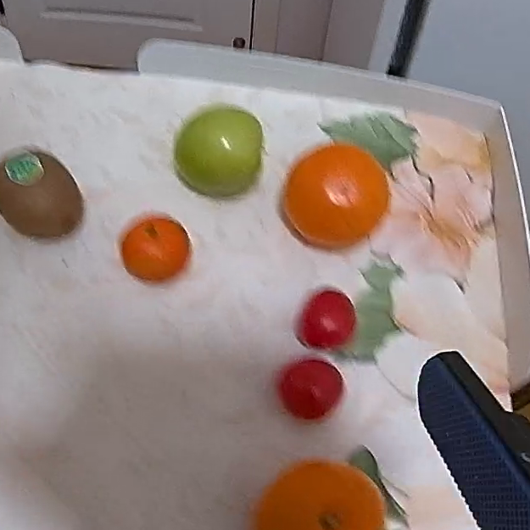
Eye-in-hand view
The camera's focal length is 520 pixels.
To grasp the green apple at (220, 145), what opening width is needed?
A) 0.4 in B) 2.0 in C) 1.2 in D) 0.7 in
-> B
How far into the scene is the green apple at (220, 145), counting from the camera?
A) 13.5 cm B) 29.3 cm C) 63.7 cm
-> B
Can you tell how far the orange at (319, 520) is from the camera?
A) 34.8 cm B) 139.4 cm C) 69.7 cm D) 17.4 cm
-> D
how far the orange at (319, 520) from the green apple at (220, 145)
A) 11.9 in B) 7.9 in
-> B
